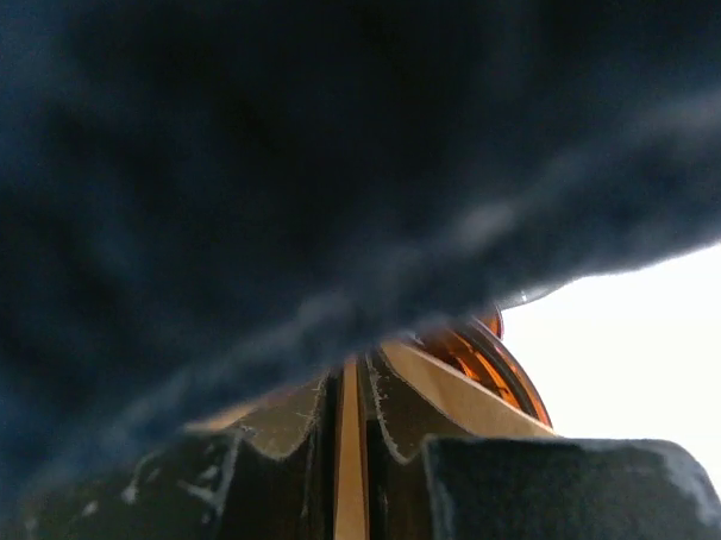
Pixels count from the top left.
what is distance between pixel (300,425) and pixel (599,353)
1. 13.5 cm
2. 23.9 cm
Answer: 2
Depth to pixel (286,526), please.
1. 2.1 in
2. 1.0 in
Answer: 1
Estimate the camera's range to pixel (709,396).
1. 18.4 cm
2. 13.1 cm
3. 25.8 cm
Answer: 3
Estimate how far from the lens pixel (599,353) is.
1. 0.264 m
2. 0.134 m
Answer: 1
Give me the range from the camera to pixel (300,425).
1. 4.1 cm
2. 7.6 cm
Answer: 2
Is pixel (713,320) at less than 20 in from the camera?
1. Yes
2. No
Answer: 1
